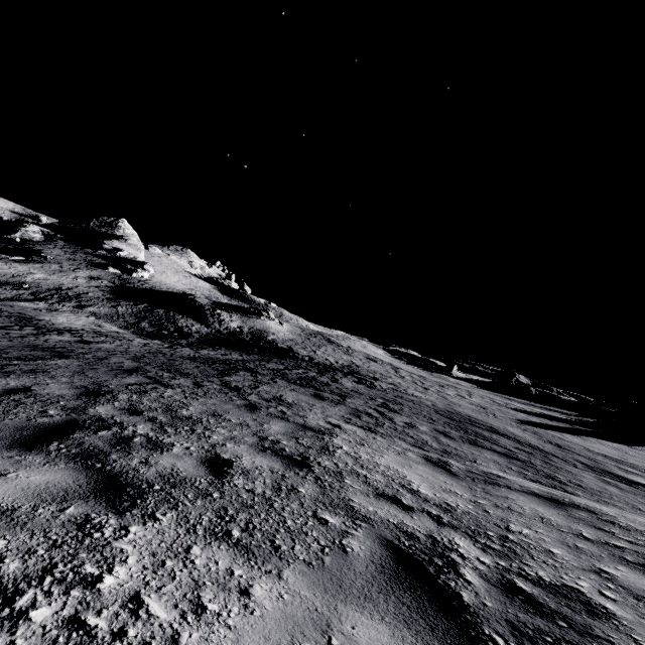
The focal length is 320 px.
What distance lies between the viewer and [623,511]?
5.79 m

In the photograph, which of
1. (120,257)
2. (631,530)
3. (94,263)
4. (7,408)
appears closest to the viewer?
(631,530)

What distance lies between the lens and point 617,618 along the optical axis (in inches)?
85.4

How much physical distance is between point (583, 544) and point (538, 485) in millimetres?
3269

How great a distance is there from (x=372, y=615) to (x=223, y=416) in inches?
189

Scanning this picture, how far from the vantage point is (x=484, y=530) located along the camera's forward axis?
3.36 meters

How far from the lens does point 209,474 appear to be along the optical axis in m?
3.37

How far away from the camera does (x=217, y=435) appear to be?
482 cm

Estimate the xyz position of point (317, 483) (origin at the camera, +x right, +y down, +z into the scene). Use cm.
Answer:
(-5, 182, 364)

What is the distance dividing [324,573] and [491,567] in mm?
1489

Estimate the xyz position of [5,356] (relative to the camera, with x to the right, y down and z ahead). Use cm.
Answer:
(-815, 87, 829)

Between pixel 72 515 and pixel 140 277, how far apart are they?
198 feet

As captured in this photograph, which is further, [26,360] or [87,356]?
[87,356]

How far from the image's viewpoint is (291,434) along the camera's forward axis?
18.7 ft

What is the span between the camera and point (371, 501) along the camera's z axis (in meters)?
3.40

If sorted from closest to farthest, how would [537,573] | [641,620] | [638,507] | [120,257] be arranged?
[641,620], [537,573], [638,507], [120,257]

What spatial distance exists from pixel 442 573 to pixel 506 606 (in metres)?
0.40

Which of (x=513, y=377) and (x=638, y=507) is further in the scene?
(x=513, y=377)

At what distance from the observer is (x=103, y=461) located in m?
3.23

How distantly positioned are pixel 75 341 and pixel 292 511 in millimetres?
14839

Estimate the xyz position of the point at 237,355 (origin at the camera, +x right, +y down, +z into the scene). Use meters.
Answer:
(-5.83, 2.24, 22.08)

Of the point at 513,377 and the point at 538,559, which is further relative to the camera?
the point at 513,377

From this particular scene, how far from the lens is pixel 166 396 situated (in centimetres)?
679
